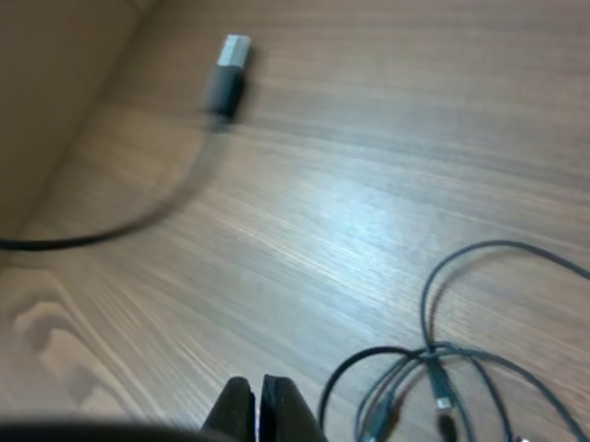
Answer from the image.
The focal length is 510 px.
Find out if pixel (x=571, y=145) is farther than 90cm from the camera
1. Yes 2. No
2

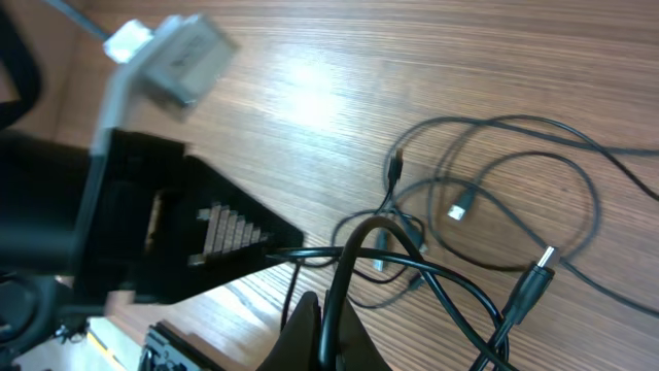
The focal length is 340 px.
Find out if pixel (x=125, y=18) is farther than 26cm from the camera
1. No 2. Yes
2

